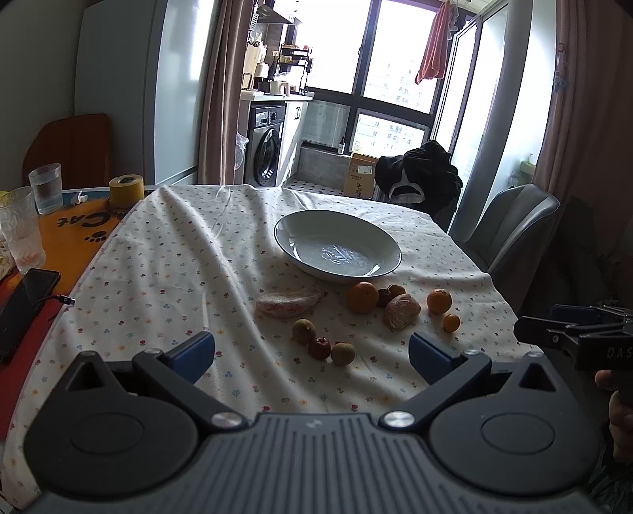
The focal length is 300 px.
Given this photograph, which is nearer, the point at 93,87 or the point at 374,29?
the point at 93,87

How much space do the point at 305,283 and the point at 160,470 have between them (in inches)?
14.70

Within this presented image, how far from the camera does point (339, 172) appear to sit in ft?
9.392

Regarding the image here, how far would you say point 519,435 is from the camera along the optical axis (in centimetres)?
4.4

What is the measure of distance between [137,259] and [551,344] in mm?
486

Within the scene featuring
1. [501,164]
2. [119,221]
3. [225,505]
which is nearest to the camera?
[225,505]

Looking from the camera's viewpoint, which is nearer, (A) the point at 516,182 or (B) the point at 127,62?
(B) the point at 127,62

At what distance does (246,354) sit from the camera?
0.967 feet

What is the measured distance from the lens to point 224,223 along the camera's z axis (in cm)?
52.1

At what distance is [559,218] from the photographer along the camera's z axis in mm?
1075

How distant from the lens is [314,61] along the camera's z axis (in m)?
2.484

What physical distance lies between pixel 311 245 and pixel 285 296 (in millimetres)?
151

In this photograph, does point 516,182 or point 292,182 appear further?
point 292,182

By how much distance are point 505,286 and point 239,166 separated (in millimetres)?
1595

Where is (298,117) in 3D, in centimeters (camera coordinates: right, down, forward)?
(-13.7, -135.6, 249.2)

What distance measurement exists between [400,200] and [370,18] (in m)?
2.153

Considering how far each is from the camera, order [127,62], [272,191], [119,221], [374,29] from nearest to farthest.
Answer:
1. [119,221]
2. [272,191]
3. [127,62]
4. [374,29]

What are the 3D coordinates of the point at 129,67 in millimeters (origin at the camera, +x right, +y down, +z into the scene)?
(-675, -722, 744)

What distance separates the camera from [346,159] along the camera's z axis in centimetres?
276.4

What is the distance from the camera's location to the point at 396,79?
2373 millimetres

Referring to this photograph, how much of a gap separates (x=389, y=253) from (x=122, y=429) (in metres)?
0.466

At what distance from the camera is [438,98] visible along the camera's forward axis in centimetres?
231.3

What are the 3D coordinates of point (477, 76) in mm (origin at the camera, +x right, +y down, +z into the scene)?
(1118, -1275, 1464)
